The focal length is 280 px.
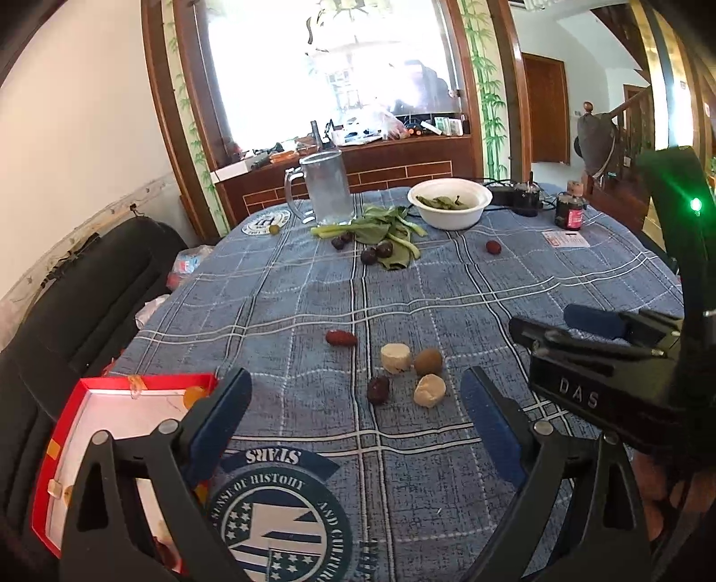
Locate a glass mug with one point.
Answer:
[326, 188]

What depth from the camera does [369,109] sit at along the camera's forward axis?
3.289 feet

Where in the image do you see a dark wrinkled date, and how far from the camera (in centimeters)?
[378, 388], 21.5 centimeters

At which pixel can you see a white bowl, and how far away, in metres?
(449, 217), 0.405 metres

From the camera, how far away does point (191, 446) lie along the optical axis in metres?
0.061

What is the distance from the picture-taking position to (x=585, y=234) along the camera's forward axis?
13.99 inches

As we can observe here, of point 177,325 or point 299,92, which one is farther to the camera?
point 299,92

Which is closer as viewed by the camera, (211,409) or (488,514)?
(211,409)

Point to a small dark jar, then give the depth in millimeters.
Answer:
(568, 214), 368 millimeters

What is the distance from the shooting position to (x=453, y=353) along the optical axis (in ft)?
0.791

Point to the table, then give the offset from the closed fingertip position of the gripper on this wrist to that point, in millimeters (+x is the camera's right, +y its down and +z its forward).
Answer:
(514, 286), offset (196, -45, 168)

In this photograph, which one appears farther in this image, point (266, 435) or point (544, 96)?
point (544, 96)

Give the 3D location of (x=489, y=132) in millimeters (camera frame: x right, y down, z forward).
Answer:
(630, -762, 1010)

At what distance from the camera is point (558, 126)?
3033 millimetres

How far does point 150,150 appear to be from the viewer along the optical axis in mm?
1092

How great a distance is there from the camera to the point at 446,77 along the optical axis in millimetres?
926

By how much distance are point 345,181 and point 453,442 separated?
45.2 centimetres

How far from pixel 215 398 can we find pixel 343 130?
1.272 m

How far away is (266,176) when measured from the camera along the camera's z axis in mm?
1097

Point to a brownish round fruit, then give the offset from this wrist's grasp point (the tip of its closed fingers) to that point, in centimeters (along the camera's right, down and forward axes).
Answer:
(428, 361), offset (6.3, 2.2, 9.4)

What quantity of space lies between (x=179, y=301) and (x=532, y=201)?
0.664 m

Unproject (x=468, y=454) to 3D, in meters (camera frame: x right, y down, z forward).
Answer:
(0.082, 0.115, 0.163)

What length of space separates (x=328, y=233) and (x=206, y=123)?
1.123 m
